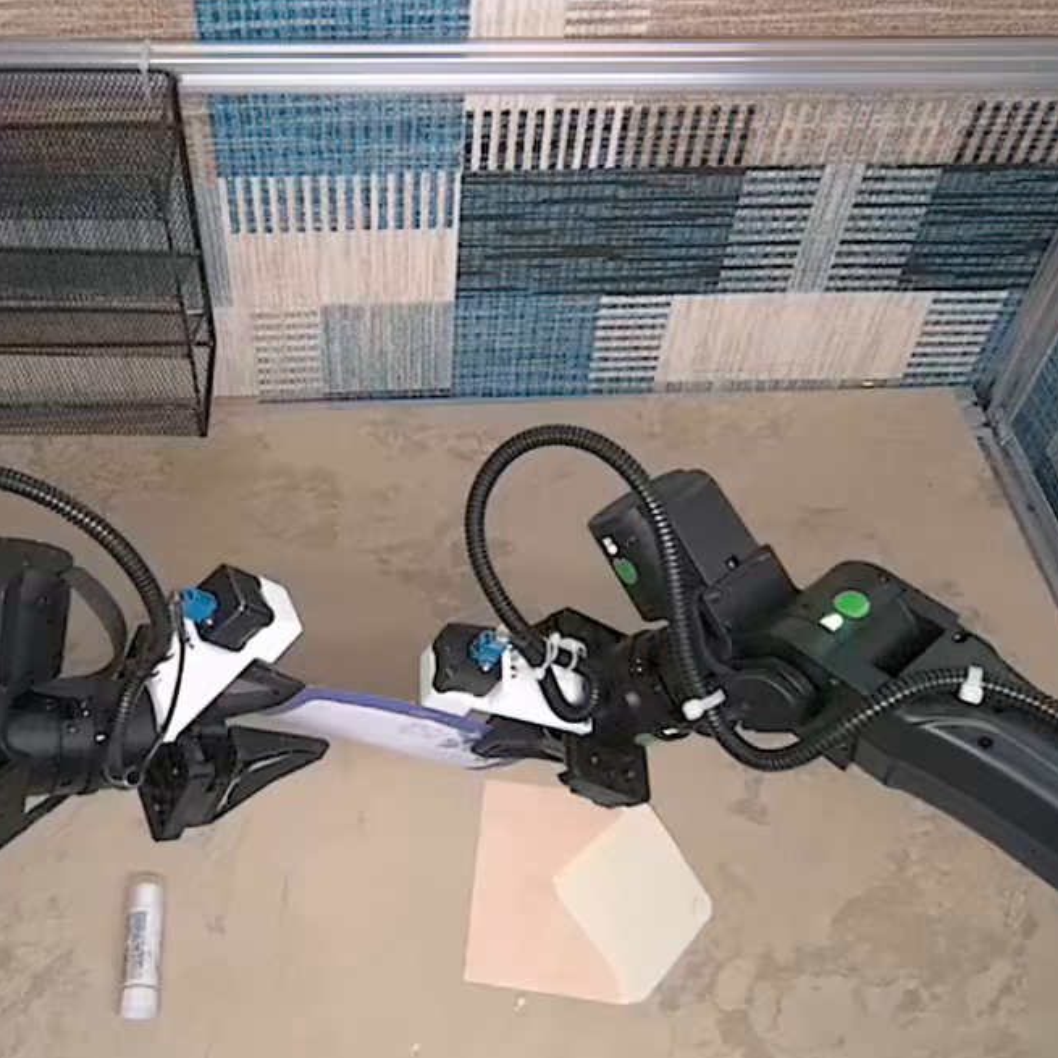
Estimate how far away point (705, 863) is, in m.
0.918
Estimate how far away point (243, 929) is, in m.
0.900
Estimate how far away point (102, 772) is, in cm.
61.4
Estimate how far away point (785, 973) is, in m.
0.874
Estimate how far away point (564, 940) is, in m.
0.892
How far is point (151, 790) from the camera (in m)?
0.649
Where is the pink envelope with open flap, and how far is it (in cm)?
(588, 897), 91.2 cm
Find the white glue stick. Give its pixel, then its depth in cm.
(144, 898), 89.7 cm
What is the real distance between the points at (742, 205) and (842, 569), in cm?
61.7
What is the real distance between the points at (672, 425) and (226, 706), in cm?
66.4
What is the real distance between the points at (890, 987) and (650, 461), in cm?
52.1
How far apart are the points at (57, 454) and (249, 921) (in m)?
0.512
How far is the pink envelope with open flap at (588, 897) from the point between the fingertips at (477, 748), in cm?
23.8
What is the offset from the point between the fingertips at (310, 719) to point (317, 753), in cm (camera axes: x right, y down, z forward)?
0.5, 1.6, -1.7
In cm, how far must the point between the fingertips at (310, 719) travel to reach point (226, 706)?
4.9
